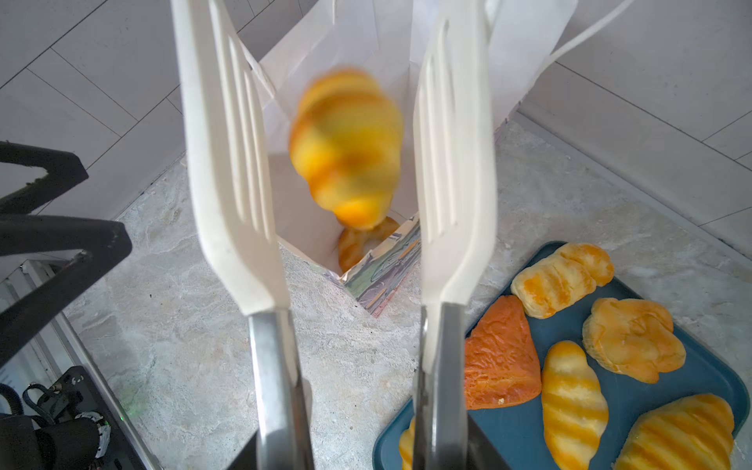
Must the end effector translate rightward to align with the darker triangle @ (501, 357)?
Answer: Yes
How far forward of the tool tip is the darker triangle @ (501, 357), along the tool axis? Answer in a sentence.
Answer: I'd say 15.6 cm.
